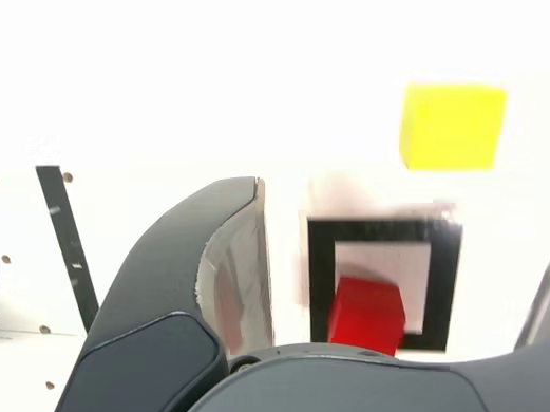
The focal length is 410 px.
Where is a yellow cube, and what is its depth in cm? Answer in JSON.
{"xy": [450, 130], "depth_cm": 19.7}
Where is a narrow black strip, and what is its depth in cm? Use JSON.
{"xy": [49, 174], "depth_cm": 29.0}
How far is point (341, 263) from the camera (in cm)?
28.0
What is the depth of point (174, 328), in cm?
7.2
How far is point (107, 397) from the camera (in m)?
0.06
